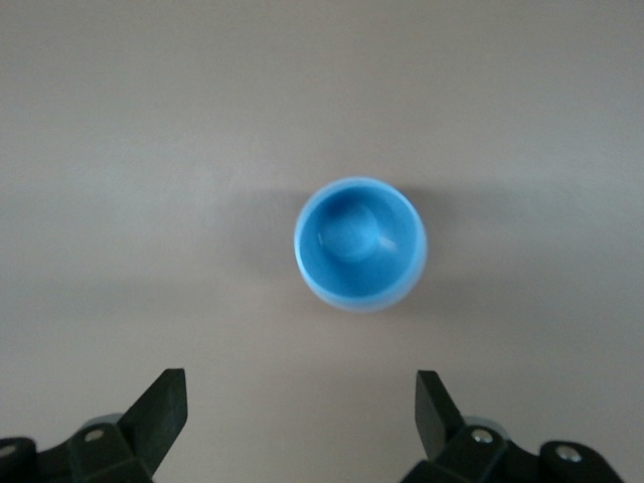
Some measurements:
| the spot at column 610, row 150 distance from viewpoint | 33.3 centimeters |
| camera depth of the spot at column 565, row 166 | 33.4 centimeters |
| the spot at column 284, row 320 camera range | 34.6 centimeters |
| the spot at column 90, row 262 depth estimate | 33.8 centimeters |
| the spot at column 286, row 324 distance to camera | 34.6 centimeters |
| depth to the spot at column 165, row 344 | 34.7 centimeters |
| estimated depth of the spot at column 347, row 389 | 35.3 centimeters |
